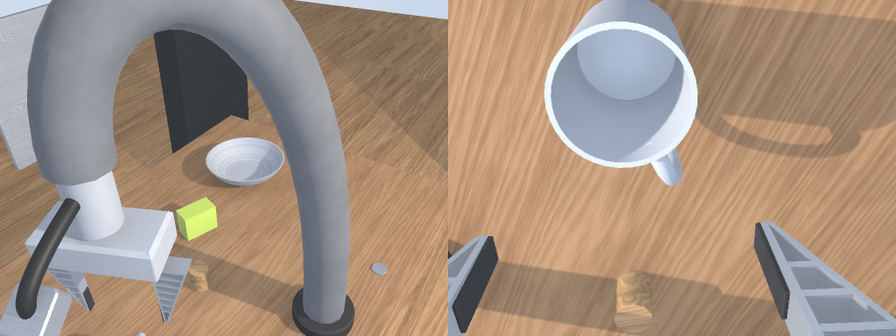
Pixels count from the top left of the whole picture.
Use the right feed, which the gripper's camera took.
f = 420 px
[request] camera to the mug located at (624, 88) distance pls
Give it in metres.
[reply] 0.290 metres.
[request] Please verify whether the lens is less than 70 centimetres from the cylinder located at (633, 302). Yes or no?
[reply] Yes.
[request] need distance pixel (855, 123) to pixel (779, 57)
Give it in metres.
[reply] 0.079 metres.
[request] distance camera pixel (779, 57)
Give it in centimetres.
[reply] 29.2 centimetres.
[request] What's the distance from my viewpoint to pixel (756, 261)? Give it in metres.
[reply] 0.377 metres.
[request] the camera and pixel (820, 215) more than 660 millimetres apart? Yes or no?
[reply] No.
